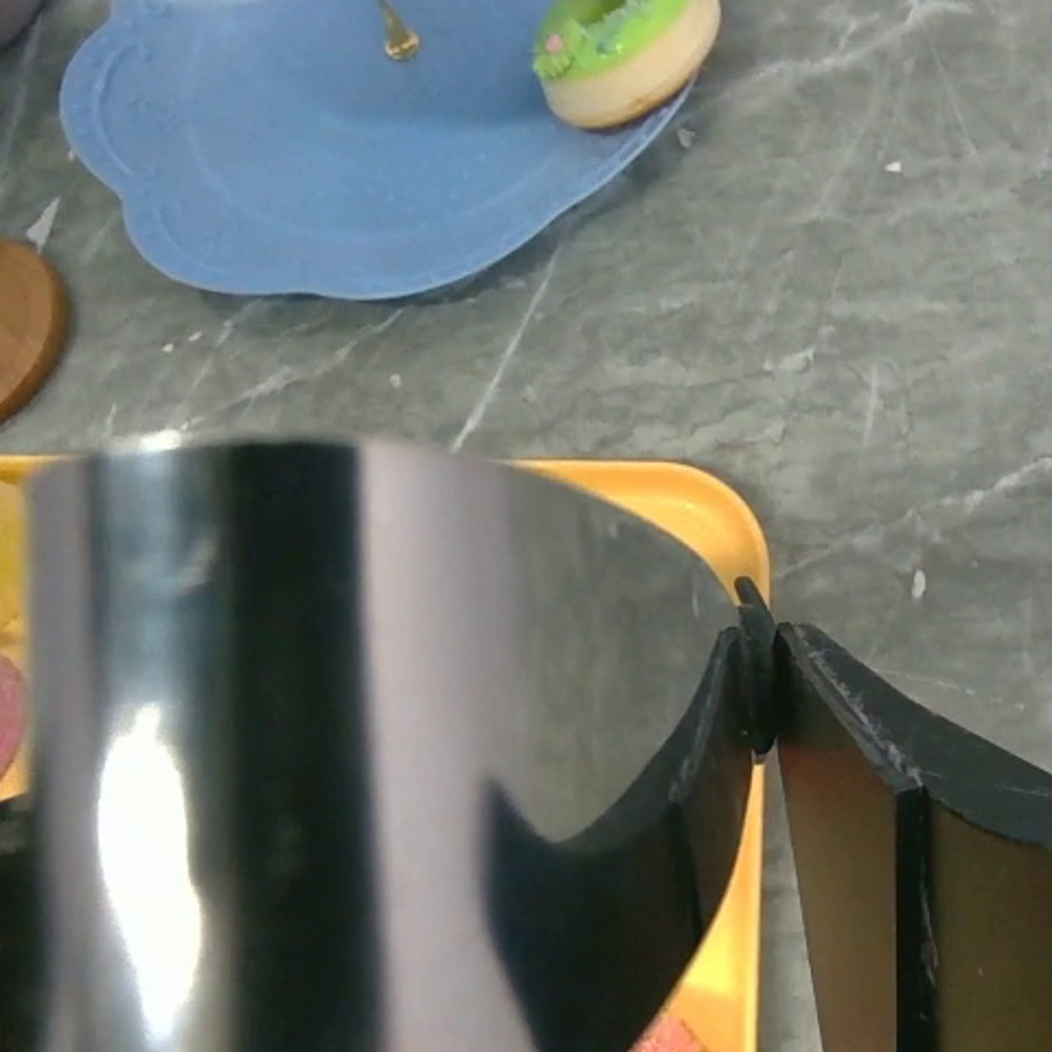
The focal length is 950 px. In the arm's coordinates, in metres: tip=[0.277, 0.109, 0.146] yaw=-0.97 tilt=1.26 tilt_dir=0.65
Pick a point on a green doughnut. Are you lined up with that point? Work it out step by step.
Green doughnut: pixel (573, 44)
Going straight down, the gripper lands at: (693, 761)
Gap right in the image ≈ -0.032 m
Gap up in the image ≈ 0.236 m
Image right, in the arm's axes = (cos(yaw), sin(yaw)) = (cos(-0.97), sin(-0.97)) = (0.565, -0.825)
Image up, in the arm's axes = (-sin(yaw), cos(yaw)) = (0.825, 0.565)
Move = gap right × image right + gap up × image up = -0.032 × (0.565, -0.825) + 0.236 × (0.825, 0.565) = (0.177, 0.160) m
Target = tip + move = (0.277, 0.109) + (0.177, 0.160) = (0.454, 0.269) m
Length of the move = √(0.177² + 0.160²) = 0.239 m
Lined up (within 0.02 m)? 0.239 ≥ 0.02, so no
